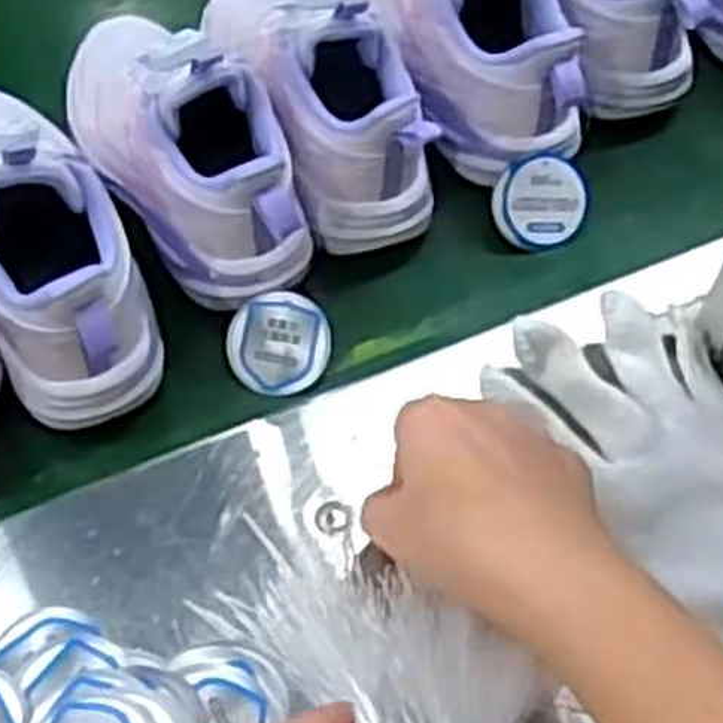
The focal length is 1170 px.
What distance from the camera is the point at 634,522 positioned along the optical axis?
0.49 m

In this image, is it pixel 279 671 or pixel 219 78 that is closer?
pixel 279 671

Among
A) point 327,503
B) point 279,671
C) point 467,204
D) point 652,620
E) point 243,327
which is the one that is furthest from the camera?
point 467,204

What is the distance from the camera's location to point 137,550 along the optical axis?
0.49m

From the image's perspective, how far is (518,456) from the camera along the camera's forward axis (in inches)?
17.10

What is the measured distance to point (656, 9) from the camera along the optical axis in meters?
0.61

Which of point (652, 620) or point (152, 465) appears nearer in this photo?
point (652, 620)

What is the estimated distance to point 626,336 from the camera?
1.743 feet

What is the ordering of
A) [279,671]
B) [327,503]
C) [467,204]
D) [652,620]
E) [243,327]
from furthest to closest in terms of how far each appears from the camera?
[467,204]
[243,327]
[327,503]
[279,671]
[652,620]

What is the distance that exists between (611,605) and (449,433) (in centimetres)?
8.7

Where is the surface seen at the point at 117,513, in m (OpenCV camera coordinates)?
(-0.105, 0.065, 0.502)

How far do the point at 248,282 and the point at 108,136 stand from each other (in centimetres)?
11.5

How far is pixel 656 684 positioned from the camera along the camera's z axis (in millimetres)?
363

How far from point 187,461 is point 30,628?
0.10 metres

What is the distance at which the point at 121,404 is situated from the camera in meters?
0.53

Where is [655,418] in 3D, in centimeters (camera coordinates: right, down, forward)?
(12.3, 2.3, 51.8)

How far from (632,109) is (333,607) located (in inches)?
13.57

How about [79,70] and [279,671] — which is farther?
[79,70]

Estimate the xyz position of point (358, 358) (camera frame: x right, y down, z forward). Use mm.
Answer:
(-2, -2, 577)

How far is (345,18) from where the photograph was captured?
550 mm

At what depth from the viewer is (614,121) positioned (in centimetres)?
67.5

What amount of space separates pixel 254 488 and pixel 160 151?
0.16m

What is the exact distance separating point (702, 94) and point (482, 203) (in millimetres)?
168
